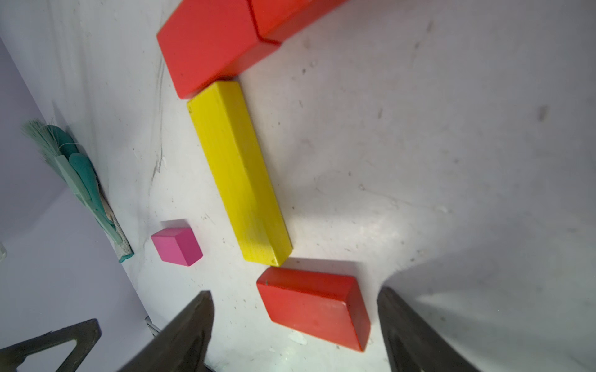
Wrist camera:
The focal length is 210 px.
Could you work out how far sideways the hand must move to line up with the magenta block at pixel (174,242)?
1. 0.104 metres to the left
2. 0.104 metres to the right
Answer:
1
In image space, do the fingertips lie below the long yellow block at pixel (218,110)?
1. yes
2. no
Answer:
1
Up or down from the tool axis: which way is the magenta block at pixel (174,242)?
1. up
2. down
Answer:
2
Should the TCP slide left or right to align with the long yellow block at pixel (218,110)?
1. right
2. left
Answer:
2
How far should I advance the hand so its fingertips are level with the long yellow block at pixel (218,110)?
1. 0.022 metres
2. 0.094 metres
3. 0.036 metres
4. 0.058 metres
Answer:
3
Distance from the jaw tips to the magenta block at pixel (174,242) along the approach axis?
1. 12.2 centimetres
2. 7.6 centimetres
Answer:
2
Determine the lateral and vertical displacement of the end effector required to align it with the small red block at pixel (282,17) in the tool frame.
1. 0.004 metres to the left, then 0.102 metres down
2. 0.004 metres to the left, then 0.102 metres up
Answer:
2
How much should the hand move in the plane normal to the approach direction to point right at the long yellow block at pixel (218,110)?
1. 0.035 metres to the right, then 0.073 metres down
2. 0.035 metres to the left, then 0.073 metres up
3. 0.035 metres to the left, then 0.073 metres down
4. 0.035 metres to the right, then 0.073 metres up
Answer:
2
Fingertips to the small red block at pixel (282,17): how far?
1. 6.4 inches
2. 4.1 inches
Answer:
2
